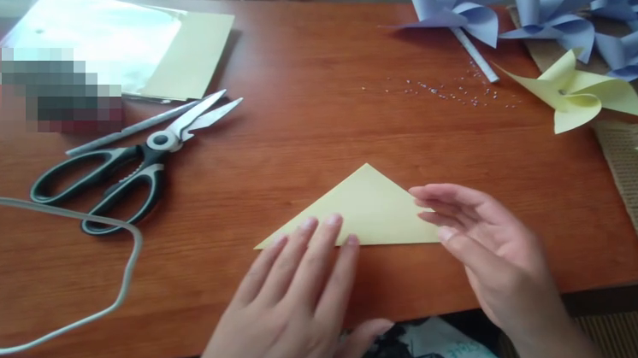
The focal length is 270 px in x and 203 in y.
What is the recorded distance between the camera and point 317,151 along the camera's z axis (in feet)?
0.933

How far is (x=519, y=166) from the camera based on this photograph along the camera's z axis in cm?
26.6

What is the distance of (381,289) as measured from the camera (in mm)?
242

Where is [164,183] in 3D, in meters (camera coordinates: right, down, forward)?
(-0.138, 0.004, 0.283)

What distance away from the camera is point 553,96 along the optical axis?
0.885ft

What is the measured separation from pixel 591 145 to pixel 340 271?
339mm

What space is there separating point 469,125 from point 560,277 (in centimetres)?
22.5

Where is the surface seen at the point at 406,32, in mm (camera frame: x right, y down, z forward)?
(112, -252, 314)

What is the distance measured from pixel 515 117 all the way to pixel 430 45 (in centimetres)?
16.2

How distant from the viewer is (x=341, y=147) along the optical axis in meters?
0.284

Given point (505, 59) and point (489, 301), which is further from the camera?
point (505, 59)

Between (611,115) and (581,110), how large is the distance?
0.162 feet

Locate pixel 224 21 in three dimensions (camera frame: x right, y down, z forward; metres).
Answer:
(-0.107, -0.240, 0.314)

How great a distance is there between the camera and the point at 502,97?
28.7 centimetres

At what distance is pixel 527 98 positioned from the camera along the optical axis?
0.283 meters

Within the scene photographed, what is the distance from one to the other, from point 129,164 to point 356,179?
0.206 meters

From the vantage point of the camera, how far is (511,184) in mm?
261

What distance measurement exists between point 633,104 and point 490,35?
203 millimetres

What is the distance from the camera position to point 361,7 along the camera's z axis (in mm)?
327
